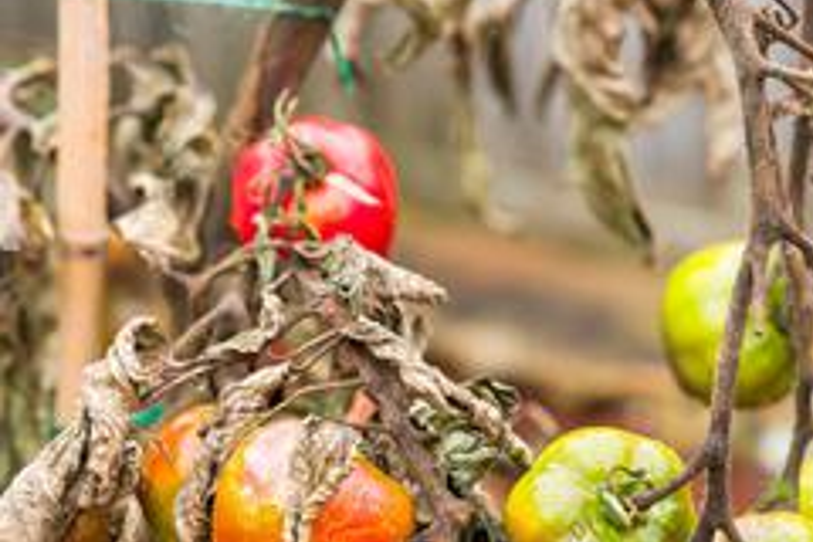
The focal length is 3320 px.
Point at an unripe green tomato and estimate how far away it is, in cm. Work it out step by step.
Location: (597, 513)
Endpoints: (506, 530), (689, 496)
Span in the image = sqrt((689 - 506)^2 + (530 - 496)^2) = 186 px
True span ≈ 5.5 cm
Distance = focal length * true span / span in the image = 3320 * 5.5 / 186 = 98.2 cm
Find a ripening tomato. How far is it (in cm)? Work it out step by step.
Location: (333, 530)
Endpoints: (215, 509), (414, 516)
Span in the image = sqrt((414 - 215)^2 + (516 - 509)^2) = 199 px
True span ≈ 5.8 cm
Distance = focal length * true span / span in the image = 3320 * 5.8 / 199 = 96.8 cm
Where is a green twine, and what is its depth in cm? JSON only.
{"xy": [221, 5], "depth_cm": 116.1}
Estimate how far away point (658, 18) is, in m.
1.217
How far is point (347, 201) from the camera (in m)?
1.084
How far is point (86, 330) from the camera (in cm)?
114.9
